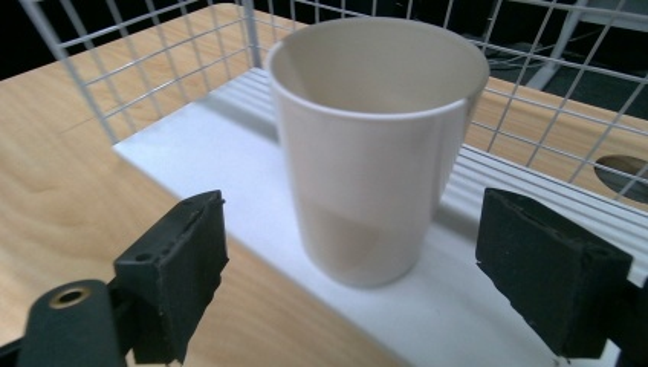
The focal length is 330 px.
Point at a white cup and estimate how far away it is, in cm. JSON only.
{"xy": [379, 80], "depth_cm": 14.3}
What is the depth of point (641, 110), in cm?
130.2
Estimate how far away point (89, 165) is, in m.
0.256
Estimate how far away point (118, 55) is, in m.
0.392
